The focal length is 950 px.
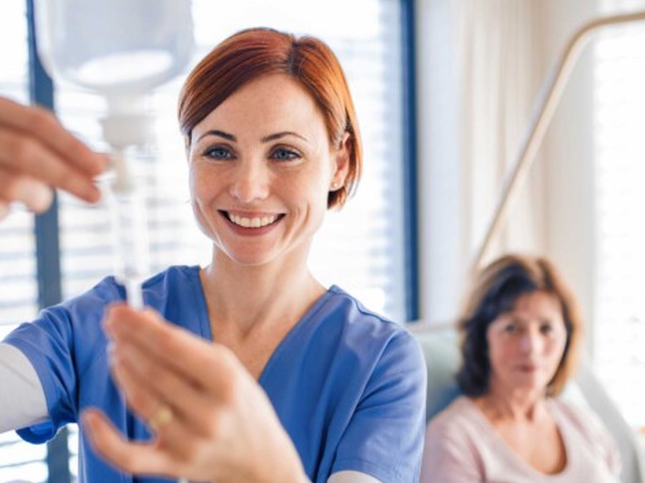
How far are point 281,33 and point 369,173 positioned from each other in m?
2.52

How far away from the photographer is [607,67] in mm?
3197

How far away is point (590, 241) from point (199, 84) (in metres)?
2.54

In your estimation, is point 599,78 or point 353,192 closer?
point 353,192

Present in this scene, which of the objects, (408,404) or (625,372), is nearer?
(408,404)

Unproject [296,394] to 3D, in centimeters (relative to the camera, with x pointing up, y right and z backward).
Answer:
(-16, -3, -102)

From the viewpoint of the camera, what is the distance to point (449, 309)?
139 inches

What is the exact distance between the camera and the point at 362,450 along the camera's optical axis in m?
0.91

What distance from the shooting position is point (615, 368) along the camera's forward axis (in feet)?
10.8

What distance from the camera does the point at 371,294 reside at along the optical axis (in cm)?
359

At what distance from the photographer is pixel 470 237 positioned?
3.28 metres

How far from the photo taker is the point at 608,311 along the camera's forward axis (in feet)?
10.8

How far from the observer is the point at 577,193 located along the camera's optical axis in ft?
10.9

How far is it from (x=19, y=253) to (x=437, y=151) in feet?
5.12

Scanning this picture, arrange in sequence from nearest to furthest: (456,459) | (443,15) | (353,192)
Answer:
(353,192), (456,459), (443,15)

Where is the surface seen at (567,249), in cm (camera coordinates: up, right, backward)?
(-3, 87, -339)

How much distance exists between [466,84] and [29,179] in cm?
284

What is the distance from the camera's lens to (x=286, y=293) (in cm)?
108

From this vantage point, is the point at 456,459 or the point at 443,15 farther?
the point at 443,15

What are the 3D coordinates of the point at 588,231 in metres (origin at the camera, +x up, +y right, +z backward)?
(0.03, 0.92, -3.30)

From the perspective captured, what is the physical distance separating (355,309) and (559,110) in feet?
8.06

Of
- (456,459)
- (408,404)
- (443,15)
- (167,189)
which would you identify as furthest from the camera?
(443,15)

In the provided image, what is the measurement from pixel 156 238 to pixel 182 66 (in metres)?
2.40
